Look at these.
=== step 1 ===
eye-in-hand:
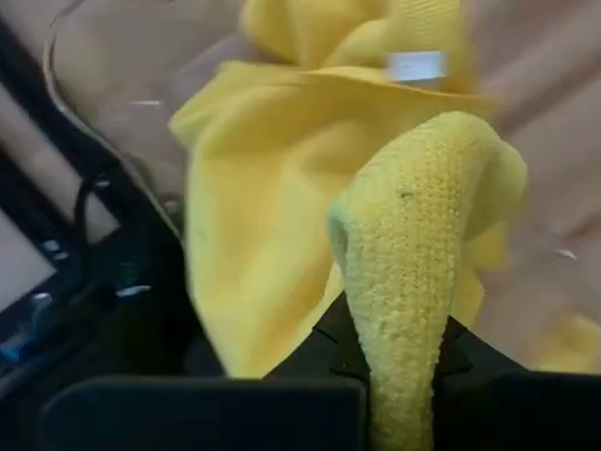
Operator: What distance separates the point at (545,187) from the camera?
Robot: 0.288 m
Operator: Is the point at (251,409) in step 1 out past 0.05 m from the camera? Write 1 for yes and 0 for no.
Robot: 0
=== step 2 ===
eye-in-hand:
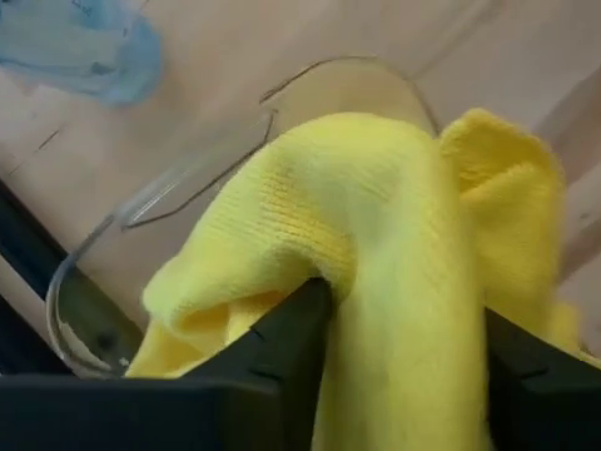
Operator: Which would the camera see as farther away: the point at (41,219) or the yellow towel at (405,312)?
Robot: The point at (41,219)
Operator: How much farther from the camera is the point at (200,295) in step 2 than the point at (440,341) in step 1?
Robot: 0.045 m
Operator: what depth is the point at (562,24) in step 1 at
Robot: 0.263 m
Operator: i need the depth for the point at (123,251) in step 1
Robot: 0.282 m
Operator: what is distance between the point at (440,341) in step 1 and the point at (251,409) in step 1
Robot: 0.044 m
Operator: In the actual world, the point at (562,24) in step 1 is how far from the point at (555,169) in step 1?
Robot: 0.101 m
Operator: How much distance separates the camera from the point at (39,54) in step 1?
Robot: 0.278 m
